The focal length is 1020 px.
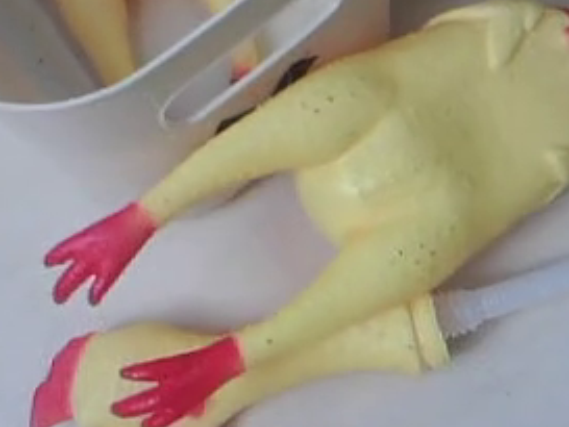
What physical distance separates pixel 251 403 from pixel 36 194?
0.478 ft

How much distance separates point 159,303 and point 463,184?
0.475 ft

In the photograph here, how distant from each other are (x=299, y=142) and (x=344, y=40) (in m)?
0.053

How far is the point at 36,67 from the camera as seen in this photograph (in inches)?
19.06

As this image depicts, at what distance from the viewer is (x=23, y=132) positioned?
13.49 inches

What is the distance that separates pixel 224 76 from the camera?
0.377 m

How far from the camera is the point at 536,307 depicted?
0.414 metres

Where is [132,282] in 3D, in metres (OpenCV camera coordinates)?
(-0.066, 0.030, 0.445)

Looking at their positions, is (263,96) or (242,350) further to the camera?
(263,96)

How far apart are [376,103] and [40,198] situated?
178 millimetres

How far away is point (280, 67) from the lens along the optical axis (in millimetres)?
370

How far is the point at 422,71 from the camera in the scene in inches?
14.91

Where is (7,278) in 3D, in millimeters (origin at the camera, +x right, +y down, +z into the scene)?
(-124, 29, 456)

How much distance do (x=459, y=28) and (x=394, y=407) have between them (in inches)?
5.92

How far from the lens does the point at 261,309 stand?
0.432 meters

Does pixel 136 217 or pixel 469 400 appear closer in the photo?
pixel 136 217

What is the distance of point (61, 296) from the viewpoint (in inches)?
13.91

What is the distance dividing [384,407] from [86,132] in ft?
0.545

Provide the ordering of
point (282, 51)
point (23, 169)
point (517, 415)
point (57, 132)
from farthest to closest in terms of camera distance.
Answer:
point (23, 169)
point (517, 415)
point (282, 51)
point (57, 132)

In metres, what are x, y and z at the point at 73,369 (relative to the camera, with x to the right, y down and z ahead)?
(-0.084, 0.062, 0.405)

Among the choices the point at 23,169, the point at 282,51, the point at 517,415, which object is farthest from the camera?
the point at 23,169

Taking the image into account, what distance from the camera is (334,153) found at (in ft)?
1.203

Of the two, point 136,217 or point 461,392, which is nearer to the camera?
point 136,217
